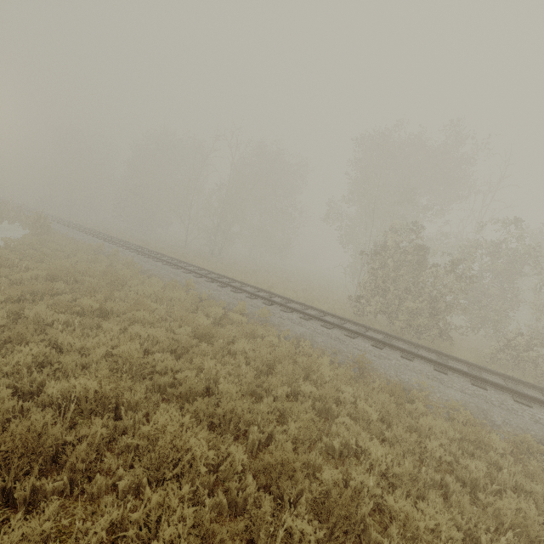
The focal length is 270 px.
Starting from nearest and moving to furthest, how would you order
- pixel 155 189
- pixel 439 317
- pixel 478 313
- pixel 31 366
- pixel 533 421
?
pixel 31 366
pixel 533 421
pixel 439 317
pixel 478 313
pixel 155 189

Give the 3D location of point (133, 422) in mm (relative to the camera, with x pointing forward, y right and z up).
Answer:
(4539, -2319, -2504)

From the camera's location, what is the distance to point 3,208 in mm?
23328

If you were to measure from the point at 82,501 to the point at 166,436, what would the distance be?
1058mm

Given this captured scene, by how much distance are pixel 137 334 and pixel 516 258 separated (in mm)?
18013

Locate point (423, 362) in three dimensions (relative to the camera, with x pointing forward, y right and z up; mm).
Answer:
(9172, 5116, -3053)

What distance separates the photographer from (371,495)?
3.99 meters

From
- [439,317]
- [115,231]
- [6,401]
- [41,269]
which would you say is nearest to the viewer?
[6,401]

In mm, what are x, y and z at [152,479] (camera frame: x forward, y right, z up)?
(3514, -1543, -2685)

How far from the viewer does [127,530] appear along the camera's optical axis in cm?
290

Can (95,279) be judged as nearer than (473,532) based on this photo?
No

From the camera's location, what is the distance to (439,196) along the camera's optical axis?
83.1 ft

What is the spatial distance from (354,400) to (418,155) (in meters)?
24.9

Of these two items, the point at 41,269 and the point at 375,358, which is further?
the point at 41,269

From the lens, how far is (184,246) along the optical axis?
32.8m

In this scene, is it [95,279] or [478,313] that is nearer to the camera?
[95,279]

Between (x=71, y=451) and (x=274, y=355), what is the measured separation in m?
4.50

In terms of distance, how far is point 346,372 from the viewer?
7.25 metres

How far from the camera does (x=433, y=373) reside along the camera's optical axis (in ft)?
27.5

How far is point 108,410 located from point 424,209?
2282cm

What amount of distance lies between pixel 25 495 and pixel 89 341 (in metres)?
3.49
